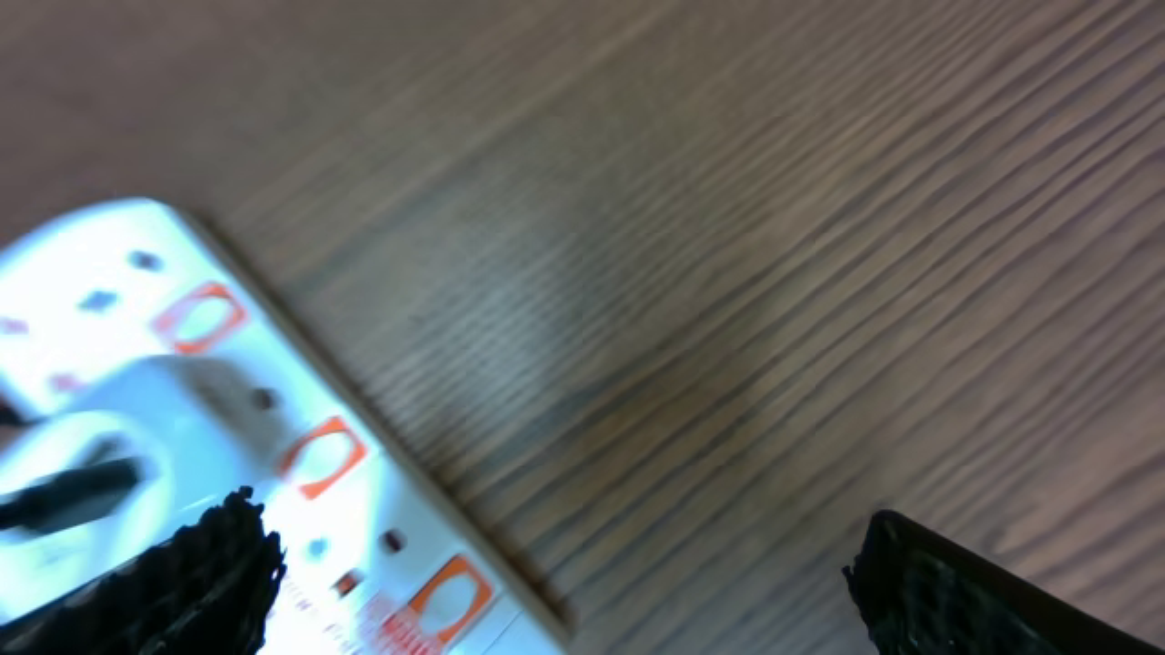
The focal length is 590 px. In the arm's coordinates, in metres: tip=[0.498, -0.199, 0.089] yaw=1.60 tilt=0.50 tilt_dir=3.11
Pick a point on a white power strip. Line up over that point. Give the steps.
White power strip: pixel (148, 337)
Spot straight below the gripper: (566, 454)
Gap right in the image: about -0.119 m
Gap up in the image: about 0.034 m
Image right, in the arm's axes = (cos(yaw), sin(yaw)) = (cos(1.60), sin(1.60)) = (-0.029, 1.000)
Image up, in the arm's axes = (-sin(yaw), cos(yaw)) = (-1.000, -0.029)
Move = gap right * image right + gap up * image up = -0.119 * (-0.029, 1.000) + 0.034 * (-1.000, -0.029) = (-0.031, -0.120) m
Goal = tip + move = (0.498, -0.199) + (-0.031, -0.120) = (0.467, -0.319) m
Distance to move = sqrt((-0.031)^2 + (-0.120)^2) = 0.124 m
Lined up before moving (within 0.02 m)? 0.124 >= 0.02, so no
